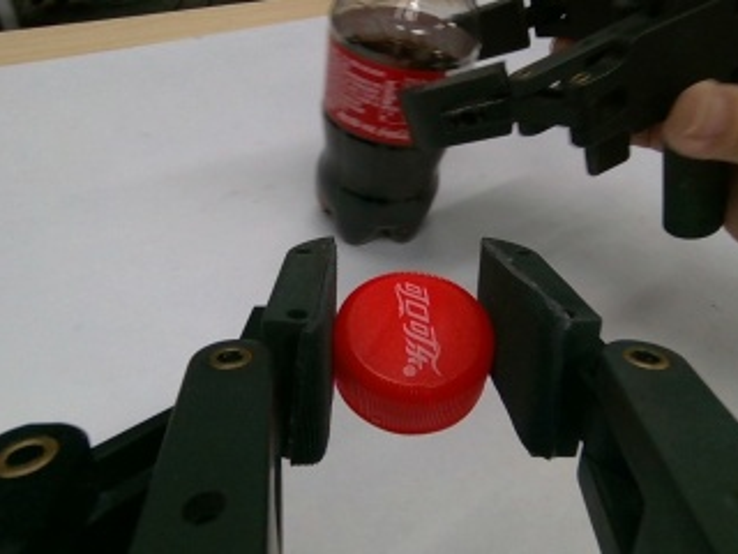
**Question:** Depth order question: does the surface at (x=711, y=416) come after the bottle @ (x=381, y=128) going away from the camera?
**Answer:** No

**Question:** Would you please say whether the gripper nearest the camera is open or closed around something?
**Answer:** It is partly open, with its jaws closed around a red bottle cap.

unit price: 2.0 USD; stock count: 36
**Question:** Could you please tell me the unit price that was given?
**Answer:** 2.0 USD

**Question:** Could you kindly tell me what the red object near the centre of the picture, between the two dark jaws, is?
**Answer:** It is a red plastic bottle cap with white writing on it.

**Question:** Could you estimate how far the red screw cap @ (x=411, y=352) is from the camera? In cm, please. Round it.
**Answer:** 9

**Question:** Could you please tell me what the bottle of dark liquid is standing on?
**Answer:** The bottle is standing on a white tabletop.

